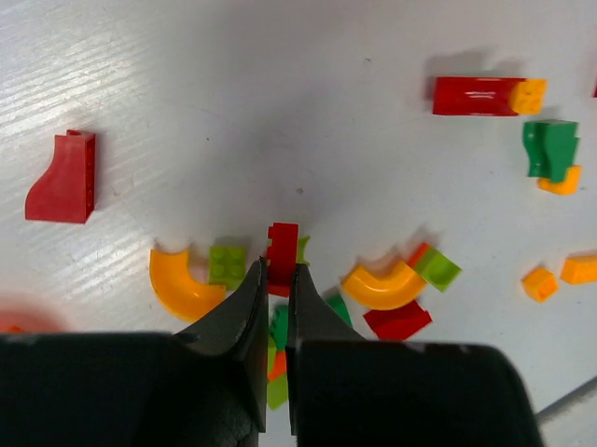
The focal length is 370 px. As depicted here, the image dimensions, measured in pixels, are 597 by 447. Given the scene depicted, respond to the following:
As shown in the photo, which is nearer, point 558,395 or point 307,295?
point 307,295

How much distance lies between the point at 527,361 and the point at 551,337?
2.6 centimetres

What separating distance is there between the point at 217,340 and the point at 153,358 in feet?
0.135

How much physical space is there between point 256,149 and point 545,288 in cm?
20.6

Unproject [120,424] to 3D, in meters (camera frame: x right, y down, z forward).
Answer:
(-0.014, 0.016, 0.029)

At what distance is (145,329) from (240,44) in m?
0.135

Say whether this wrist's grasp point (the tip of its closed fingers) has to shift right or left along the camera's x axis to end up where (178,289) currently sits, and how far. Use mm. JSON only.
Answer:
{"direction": "left", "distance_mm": 44}

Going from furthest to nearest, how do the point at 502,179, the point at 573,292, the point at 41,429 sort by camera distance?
the point at 573,292 → the point at 502,179 → the point at 41,429

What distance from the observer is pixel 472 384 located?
0.031 meters

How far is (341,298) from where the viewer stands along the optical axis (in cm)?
19.5

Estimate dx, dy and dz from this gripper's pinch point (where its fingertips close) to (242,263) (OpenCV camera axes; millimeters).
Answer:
(-19, -1, 17)

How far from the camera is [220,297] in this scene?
6.20 inches

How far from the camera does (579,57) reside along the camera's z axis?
18.9 centimetres

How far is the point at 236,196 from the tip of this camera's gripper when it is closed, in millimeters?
40

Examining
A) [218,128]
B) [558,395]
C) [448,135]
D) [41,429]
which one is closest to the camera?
[41,429]

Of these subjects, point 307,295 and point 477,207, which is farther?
point 477,207

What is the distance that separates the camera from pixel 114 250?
0.156 metres

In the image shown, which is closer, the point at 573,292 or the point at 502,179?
the point at 502,179

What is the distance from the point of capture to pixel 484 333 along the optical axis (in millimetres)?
248

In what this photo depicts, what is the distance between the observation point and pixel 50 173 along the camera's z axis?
127 millimetres

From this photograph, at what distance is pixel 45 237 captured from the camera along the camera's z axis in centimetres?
14.6

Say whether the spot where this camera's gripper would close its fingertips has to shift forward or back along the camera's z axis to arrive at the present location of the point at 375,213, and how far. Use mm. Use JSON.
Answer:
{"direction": "forward", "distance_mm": 38}

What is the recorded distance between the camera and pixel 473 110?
156mm

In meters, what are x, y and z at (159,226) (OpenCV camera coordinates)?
(-0.060, 0.000, 0.158)

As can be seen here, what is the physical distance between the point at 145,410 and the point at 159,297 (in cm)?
13.1

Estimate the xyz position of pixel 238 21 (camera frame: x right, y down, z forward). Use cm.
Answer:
(-2.3, -7.8, 13.8)

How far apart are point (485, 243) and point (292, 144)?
13.6 cm
